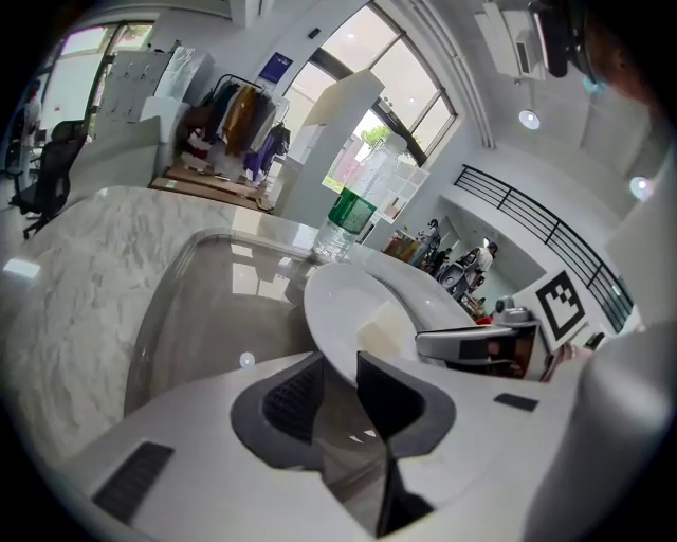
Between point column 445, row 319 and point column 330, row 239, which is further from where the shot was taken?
point column 445, row 319
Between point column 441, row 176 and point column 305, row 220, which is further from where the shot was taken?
point column 441, row 176
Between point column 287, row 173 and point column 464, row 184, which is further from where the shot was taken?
point column 464, row 184
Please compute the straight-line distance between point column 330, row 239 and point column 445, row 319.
41 centimeters
